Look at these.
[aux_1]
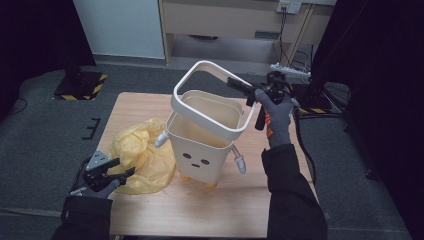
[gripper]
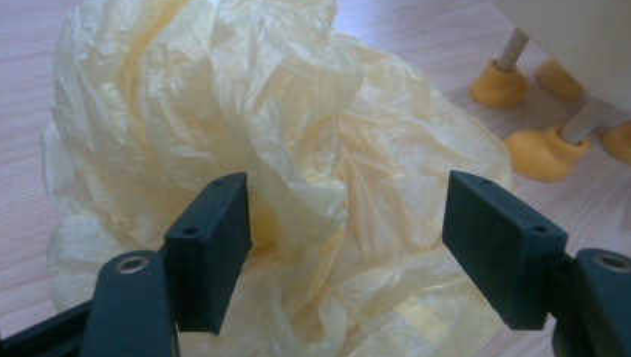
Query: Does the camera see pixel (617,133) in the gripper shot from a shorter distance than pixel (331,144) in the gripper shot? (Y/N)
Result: N
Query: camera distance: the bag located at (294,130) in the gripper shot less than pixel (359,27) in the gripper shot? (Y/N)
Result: Y
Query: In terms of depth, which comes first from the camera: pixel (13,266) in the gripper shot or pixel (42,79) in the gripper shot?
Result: Pixel (13,266) in the gripper shot
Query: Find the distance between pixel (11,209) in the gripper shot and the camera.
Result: 7.4 inches
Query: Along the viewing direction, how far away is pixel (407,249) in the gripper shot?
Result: 7.2 inches
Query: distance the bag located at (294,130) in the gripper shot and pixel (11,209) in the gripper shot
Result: 7.6 inches
